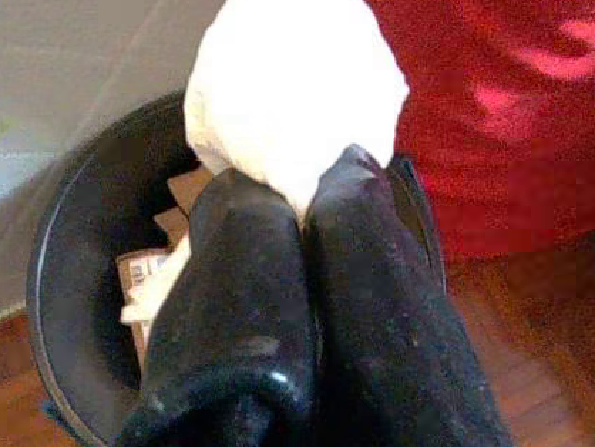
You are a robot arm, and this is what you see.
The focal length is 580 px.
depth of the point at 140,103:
42 cm
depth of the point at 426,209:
44 cm
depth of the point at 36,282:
42 cm
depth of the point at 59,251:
45 cm
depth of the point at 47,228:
43 cm
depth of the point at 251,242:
6 cm
